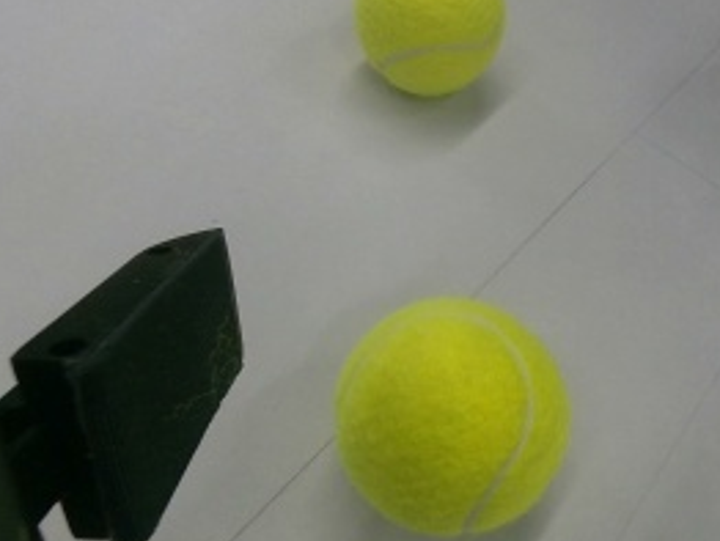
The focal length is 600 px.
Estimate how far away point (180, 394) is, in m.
0.08
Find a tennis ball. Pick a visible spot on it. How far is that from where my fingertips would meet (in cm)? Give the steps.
Where the fingertips would meet: pixel (476, 287), depth: about 10.8 cm
Tennis ball: pixel (452, 399), depth: about 14.3 cm
Forward = object depth - fingertip depth = 14.3 - 10.8 = 3.5 cm
Right of the fingertips: about -0.4 cm
Down from the fingertips: about 2.5 cm
Total distance = sqrt(forward^2 + right^2 + down^2) = sqrt(3.5^2 + (-0.4)^2 + 2.5^2) = 4.3 cm
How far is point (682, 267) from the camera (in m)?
0.26
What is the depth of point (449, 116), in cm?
28.1
